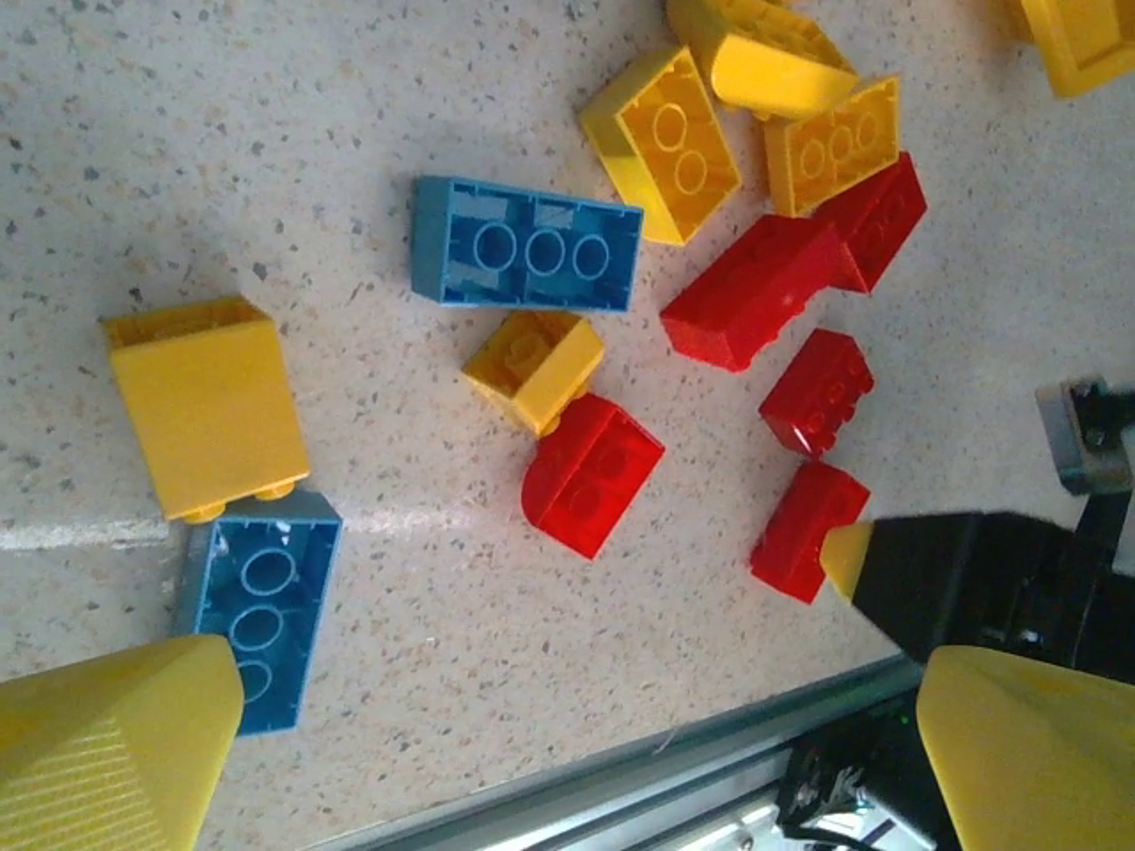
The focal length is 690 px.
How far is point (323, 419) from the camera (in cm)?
19.2
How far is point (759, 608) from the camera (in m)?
0.356
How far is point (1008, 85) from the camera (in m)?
0.339
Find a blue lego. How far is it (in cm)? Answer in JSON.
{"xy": [490, 247], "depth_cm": 18.5}
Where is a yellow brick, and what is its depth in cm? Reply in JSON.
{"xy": [821, 155], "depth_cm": 24.5}
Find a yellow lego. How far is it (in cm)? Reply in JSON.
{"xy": [199, 367], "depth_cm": 14.1}
